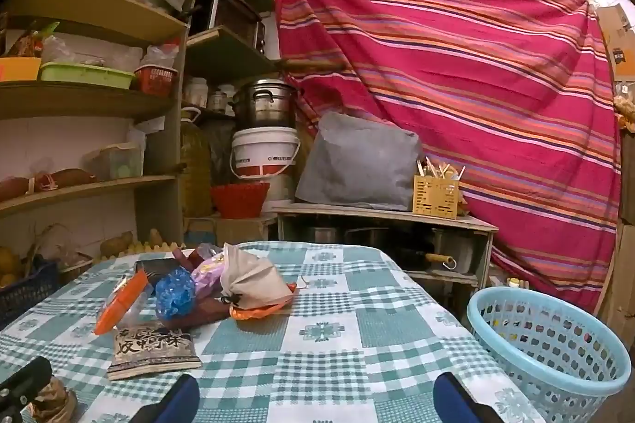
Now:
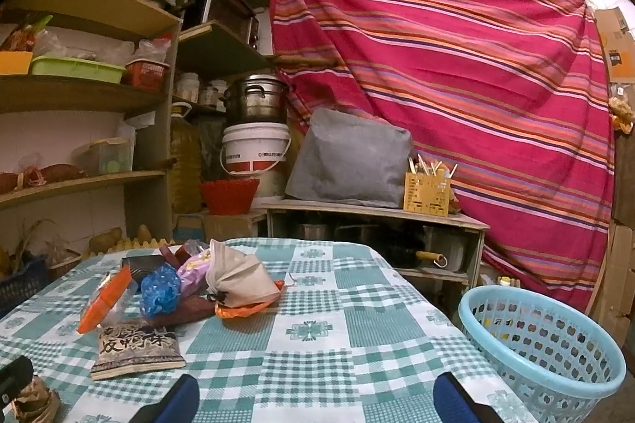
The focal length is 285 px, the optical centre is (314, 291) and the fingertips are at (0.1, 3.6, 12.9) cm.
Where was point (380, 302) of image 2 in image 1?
[390, 304]
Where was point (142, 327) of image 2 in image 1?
[158, 329]
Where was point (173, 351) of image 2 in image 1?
[189, 351]
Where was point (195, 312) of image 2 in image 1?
[210, 314]
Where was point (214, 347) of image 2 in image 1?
[229, 348]
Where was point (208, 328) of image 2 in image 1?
[223, 329]
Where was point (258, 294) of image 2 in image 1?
[271, 296]
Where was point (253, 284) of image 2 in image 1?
[266, 286]
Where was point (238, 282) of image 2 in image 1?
[252, 284]
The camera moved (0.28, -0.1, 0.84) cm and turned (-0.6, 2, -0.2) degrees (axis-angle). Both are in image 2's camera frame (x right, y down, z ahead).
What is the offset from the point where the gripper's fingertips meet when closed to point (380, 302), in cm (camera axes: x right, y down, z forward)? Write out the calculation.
Same point in image 1: (390, 304)
Lens distortion: small
Without the rotation = (390, 304) rotated by (0.6, -2, 0.2) degrees = (379, 301)
Disparity in x = 379 − 380 = -1 px, too small to triangulate
Depth ≈ 36.2 cm
Right of the camera = (x − centre x) × depth / focal length = (380 − 314) × 36.2 / 285 = 8.4 cm
Down from the camera = (y − centre y) × depth / focal length = (302 − 291) × 36.2 / 285 = 1.4 cm
Offset = (right, down, depth) − fingertips = (8.4, 1.4, 36.2) − (0.1, 3.6, 12.9) = (8.3, -2.2, 23.3) cm
Between the fingers? no
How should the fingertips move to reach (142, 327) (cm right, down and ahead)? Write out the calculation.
Same point in image 1: (158, 329)
Lens distortion: too large to triangulate
Depth ≈ 26.7 cm
Right of the camera ≈ -18.8 cm
Down from the camera ≈ 4.0 cm
Offset = (right, down, depth) − fingertips = (-18.8, 4.0, 26.7) − (0.1, 3.6, 12.9) = (-18.9, 0.4, 13.8) cm
Between the fingers? no
